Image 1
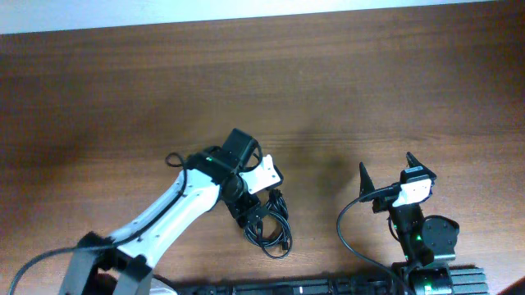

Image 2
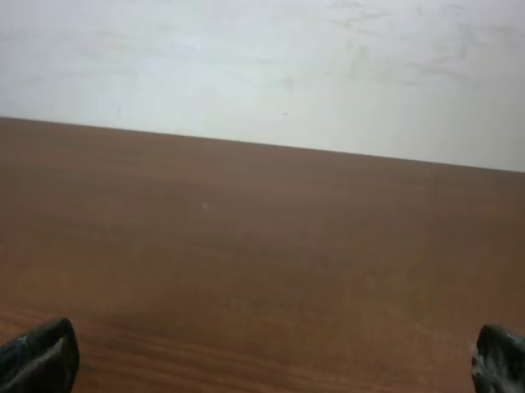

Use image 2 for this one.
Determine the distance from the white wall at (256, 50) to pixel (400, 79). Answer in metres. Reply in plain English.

The distance from the white wall at (256, 50) to pixel (400, 79) is 0.203 m.

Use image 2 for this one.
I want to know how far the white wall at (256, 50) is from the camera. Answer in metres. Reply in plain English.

From the lens, the white wall at (256, 50) is about 0.575 m away.

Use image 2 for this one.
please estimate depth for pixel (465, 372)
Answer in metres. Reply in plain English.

The distance between the camera and pixel (465, 372) comes out to 0.287 m.

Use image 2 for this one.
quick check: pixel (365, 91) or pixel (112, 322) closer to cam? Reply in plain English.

Depth-wise, of pixel (365, 91) and pixel (112, 322), the nearer is pixel (112, 322).

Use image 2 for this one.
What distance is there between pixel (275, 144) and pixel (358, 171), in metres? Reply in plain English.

The real-world distance between pixel (275, 144) and pixel (358, 171) is approximately 0.142 m.

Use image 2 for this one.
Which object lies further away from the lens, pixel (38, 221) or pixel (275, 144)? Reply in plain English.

Between pixel (38, 221) and pixel (275, 144), the greater distance from the camera belongs to pixel (275, 144).

